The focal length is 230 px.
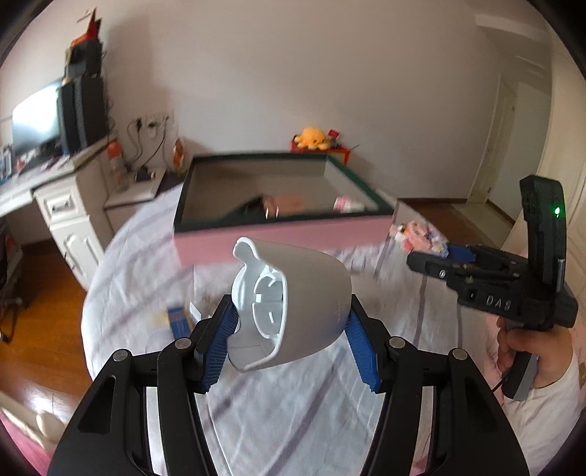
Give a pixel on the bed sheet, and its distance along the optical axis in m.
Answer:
(278, 395), 0.145 m

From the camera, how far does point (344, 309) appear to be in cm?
9.9

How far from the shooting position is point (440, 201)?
7.491ft

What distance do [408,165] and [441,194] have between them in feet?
2.83

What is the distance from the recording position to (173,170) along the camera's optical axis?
1210 millimetres

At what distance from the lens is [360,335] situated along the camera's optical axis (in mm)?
85

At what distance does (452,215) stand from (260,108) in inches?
92.60

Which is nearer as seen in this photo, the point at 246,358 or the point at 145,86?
the point at 246,358

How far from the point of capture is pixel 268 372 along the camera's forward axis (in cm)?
16.1

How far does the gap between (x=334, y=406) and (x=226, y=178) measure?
0.41 m

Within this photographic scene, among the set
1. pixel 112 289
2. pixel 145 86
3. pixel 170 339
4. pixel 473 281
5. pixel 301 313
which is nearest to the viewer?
pixel 301 313

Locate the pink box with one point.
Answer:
[278, 238]

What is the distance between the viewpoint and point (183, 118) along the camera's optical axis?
3.460 feet

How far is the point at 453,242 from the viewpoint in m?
1.70

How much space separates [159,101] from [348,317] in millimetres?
1385

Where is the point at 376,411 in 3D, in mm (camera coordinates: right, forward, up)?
(72, 133, -137)

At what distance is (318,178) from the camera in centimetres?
47.3

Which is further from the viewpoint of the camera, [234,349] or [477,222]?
[477,222]

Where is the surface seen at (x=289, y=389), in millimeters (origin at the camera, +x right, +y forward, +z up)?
(2, 151, -117)
